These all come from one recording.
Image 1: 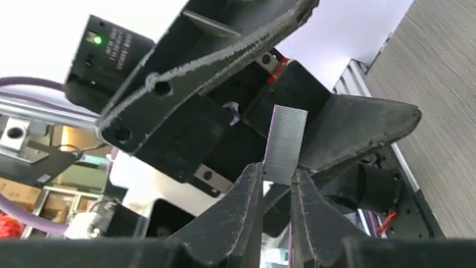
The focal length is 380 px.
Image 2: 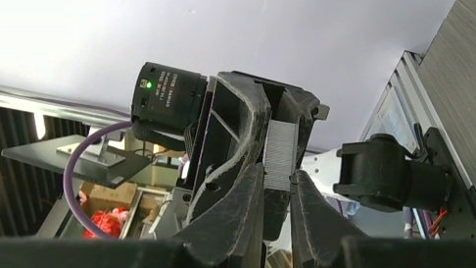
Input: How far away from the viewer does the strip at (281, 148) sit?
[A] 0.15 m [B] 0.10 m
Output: A
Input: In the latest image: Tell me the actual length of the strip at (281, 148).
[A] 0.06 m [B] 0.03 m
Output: B
